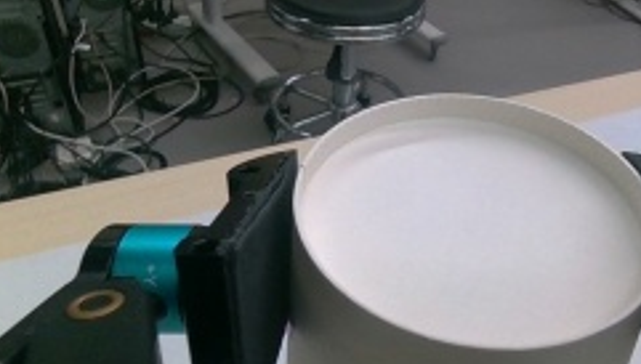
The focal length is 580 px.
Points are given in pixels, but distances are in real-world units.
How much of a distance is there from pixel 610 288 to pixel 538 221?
1.6 centimetres

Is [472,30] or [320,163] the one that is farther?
[472,30]

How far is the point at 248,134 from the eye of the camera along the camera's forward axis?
1482 mm

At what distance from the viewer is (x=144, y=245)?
3.29 inches

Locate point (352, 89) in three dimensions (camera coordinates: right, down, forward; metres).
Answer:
(0.073, -0.202, 1.259)

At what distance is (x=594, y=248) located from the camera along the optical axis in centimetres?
8.4

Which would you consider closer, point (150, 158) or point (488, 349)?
point (488, 349)

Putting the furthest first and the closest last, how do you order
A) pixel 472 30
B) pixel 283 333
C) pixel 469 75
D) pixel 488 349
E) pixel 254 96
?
pixel 472 30 → pixel 469 75 → pixel 254 96 → pixel 283 333 → pixel 488 349

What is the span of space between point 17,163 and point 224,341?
1.422 meters

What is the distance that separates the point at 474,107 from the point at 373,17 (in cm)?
101.6

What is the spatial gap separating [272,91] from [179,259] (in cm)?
149.5

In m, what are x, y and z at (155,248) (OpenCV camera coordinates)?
(-0.022, 0.009, 0.083)

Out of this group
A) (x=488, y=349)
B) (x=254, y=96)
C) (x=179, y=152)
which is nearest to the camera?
(x=488, y=349)

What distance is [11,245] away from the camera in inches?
14.12

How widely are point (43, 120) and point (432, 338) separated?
1.463 m

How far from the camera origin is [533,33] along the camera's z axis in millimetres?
2007

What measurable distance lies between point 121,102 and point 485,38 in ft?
3.906

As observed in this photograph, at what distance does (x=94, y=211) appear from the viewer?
37.9cm

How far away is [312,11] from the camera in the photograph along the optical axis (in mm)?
1087

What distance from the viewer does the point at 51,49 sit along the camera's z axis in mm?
1315

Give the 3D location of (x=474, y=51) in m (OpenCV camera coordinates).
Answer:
(0.518, -0.437, 1.883)

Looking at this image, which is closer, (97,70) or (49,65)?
(49,65)

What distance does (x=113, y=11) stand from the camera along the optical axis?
1.492m
